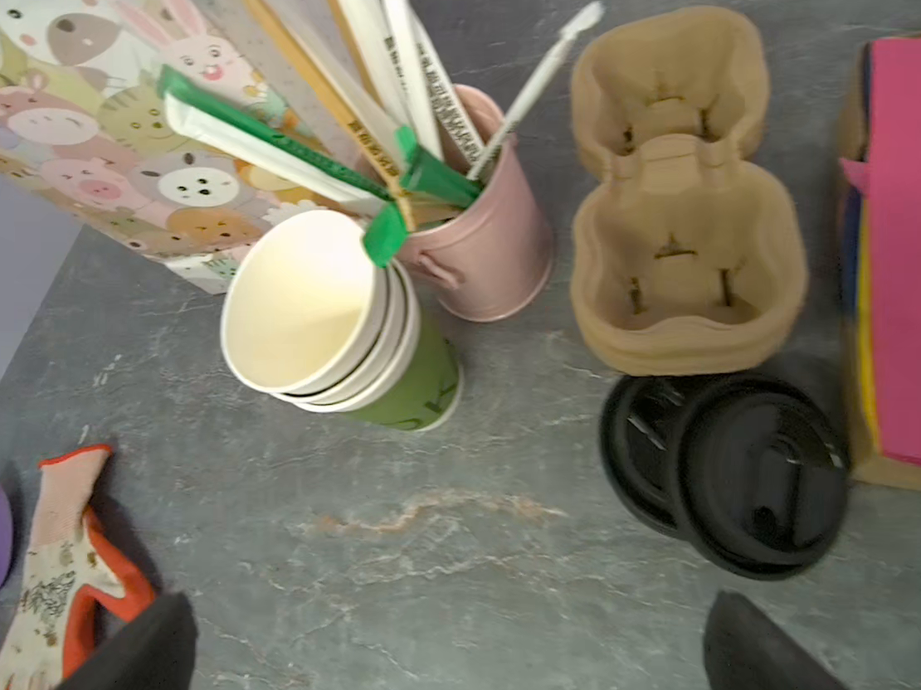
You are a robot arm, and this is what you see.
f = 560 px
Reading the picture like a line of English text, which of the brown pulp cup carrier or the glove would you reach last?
The brown pulp cup carrier.
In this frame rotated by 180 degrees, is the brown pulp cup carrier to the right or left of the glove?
Left.
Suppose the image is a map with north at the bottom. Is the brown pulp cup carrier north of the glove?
No.
